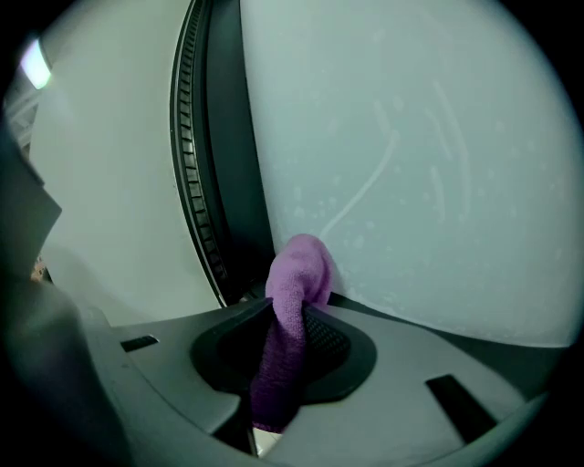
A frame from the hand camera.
Locate the cloth with one point. Answer "null" if you can't see it. column 301, row 269
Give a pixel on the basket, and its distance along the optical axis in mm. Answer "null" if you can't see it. null
